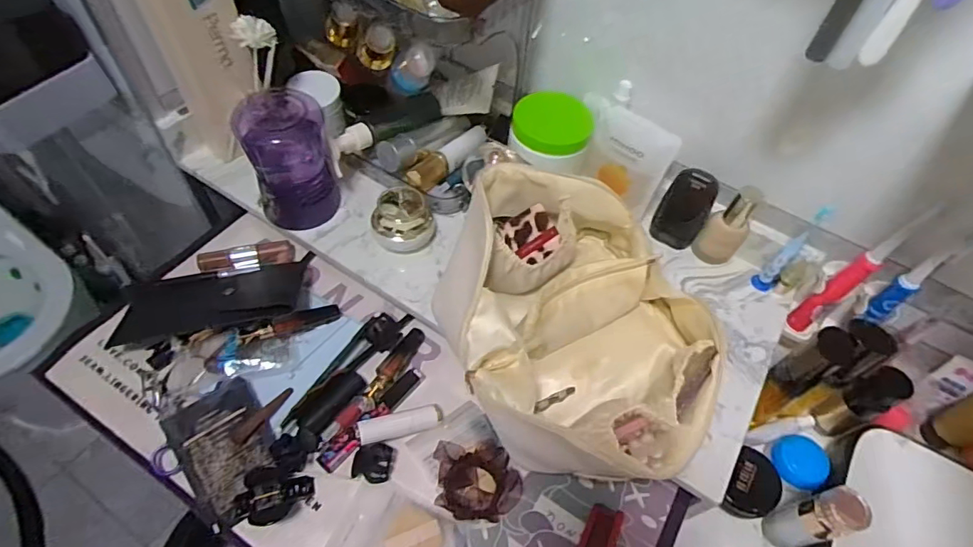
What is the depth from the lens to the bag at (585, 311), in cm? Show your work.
Edge pixels: (577, 175), (577, 475)
Physical size parallel to the image plane: about 30.1 cm
Size in the image = 475 - 175 = 300 px
Focal length: about 520 px
Distance from the camera = focal length * physical size / size in the image = 520 * 30.1 / 300 = 52.2 cm
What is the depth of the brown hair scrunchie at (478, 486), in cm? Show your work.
Edge pixels: (437, 481), (522, 481)
Physical size parallel to the image plane: about 8.0 cm
Size in the image = 522 - 437 = 85 px
Distance from the camera = focal length * physical size / size in the image = 520 * 8.0 / 85 = 48.9 cm
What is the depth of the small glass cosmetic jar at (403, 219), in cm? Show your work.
Edge pixels: (403, 186), (403, 253)
Physical size parallel to the image plane: about 7.7 cm
Size in the image = 253 - 186 = 67 px
Distance from the camera = focal length * physical size / size in the image = 520 * 7.7 / 67 = 59.8 cm
